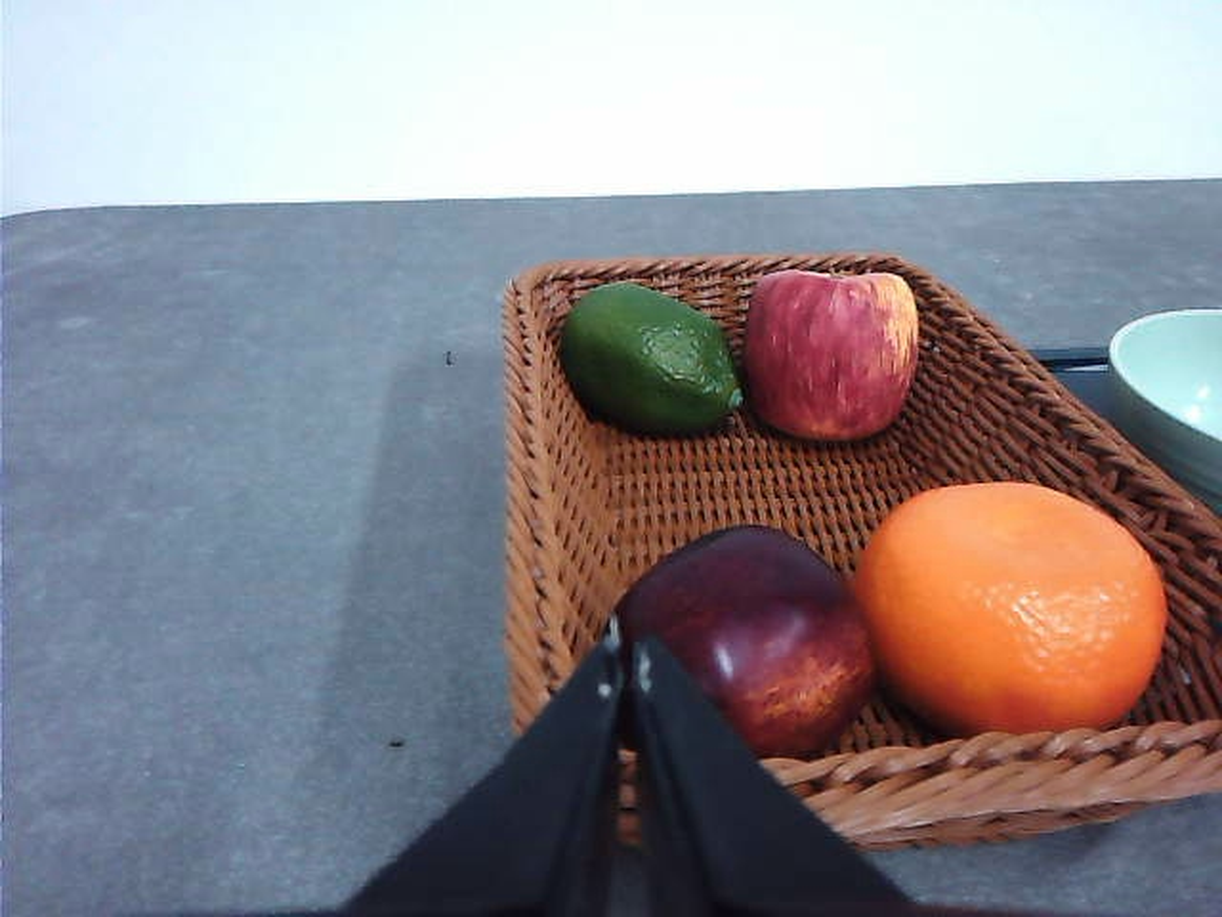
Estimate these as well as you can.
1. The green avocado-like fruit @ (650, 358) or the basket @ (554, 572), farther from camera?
For the green avocado-like fruit @ (650, 358) versus the basket @ (554, 572), the deeper object is the green avocado-like fruit.
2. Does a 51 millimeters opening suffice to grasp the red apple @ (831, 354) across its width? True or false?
False.
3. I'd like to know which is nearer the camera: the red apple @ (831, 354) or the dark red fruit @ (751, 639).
Comparing how far the red apple @ (831, 354) and the dark red fruit @ (751, 639) are from the camera, the nearer is the dark red fruit.
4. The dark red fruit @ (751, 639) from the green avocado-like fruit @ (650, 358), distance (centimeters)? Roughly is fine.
A straight line from the dark red fruit @ (751, 639) to the green avocado-like fruit @ (650, 358) would be 17 centimeters long.
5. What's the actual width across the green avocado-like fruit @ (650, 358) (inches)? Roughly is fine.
The true width of the green avocado-like fruit @ (650, 358) is 3 inches.
